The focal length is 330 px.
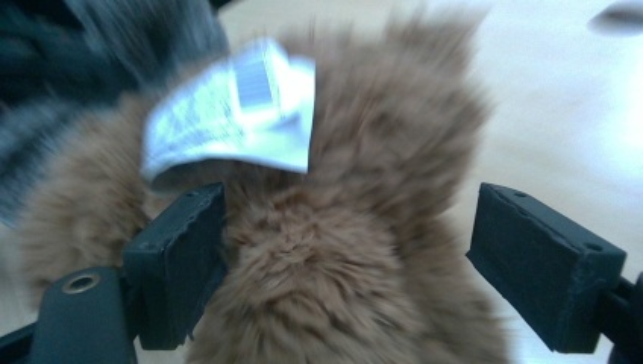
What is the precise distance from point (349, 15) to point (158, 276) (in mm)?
449

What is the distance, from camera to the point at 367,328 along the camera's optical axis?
0.084 m

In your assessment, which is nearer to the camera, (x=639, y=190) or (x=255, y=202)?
(x=255, y=202)

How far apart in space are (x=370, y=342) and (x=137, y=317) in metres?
0.054

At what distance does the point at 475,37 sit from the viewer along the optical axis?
333 millimetres

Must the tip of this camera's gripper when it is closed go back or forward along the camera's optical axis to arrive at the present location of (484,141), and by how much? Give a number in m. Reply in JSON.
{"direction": "forward", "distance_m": 0.124}

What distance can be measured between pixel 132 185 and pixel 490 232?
0.386 ft

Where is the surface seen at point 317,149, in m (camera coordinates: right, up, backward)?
(-0.001, 0.010, -0.100)

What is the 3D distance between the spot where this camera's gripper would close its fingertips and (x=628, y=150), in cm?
20.7

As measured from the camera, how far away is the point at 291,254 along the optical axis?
9.1 centimetres

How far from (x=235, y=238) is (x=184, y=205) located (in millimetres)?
19

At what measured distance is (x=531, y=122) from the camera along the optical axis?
0.240 m

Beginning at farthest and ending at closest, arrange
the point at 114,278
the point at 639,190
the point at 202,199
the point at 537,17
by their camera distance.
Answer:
the point at 537,17
the point at 639,190
the point at 202,199
the point at 114,278

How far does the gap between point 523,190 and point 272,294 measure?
0.183 m

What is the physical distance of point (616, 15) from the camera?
0.998ft

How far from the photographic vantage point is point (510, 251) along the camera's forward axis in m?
0.082

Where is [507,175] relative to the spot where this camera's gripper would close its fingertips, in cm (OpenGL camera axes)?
(11.2, 1.1, -10.1)

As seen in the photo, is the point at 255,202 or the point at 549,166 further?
the point at 549,166

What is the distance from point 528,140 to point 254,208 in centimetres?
21.4

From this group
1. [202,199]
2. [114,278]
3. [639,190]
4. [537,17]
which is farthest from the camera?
[537,17]

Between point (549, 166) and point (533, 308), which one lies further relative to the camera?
point (549, 166)

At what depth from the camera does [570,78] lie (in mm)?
261

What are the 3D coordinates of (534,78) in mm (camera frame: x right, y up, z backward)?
(177, 86, -271)

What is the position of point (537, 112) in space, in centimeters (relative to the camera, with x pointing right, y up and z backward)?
(16.2, 5.1, -24.4)

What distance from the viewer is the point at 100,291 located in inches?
2.27

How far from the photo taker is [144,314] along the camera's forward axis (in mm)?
65

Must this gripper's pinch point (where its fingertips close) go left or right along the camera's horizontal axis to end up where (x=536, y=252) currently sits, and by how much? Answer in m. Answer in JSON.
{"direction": "right", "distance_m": 0.040}
